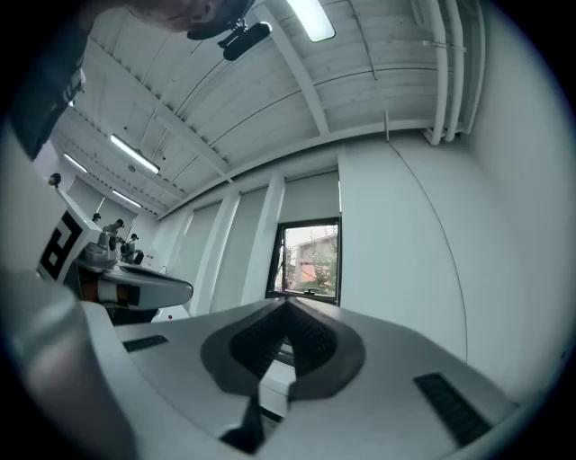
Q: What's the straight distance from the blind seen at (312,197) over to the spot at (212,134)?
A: 1722 millimetres
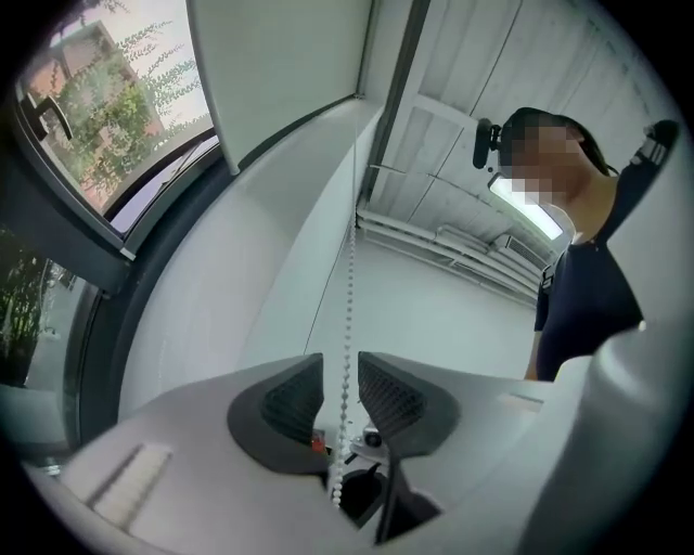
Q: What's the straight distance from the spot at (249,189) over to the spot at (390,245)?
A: 2043 millimetres
